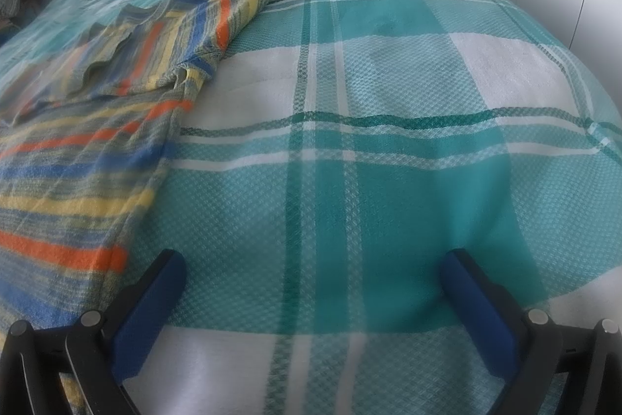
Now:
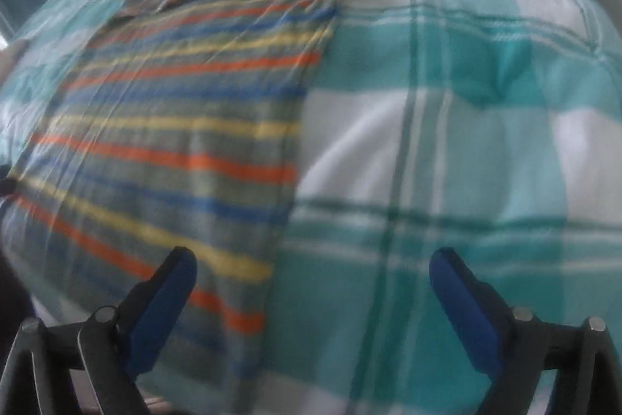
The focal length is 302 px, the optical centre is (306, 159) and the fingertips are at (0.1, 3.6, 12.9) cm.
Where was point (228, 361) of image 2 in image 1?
out of view
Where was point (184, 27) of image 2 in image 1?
[17, 158]
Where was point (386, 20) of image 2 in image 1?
[249, 158]
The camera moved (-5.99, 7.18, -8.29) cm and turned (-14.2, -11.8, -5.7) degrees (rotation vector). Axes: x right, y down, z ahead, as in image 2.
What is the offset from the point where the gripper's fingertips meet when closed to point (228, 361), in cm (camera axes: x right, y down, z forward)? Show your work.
Match in image 1: out of view, so can't triangulate
Depth by eye ≈ 12.3 cm
Right of the camera ≈ -3.9 cm
Down from the camera ≈ 10.1 cm
From the fingertips = (right, down, depth) - fingertips = (-3.9, 10.1, 12.3) - (0.1, 3.6, 12.9) = (-4.0, 6.5, -0.6) cm
Between the fingers? no
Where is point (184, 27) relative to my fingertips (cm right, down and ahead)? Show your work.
Match in image 1: (17, 158)
Lens distortion: too large to triangulate
Depth by eye ≈ 27.1 cm
Right of the camera ≈ -12.5 cm
Down from the camera ≈ -13.6 cm
From the fingertips = (right, down, depth) - fingertips = (-12.5, -13.6, 27.1) - (0.1, 3.6, 12.9) = (-12.6, -17.2, 14.2) cm
Between the fingers? no
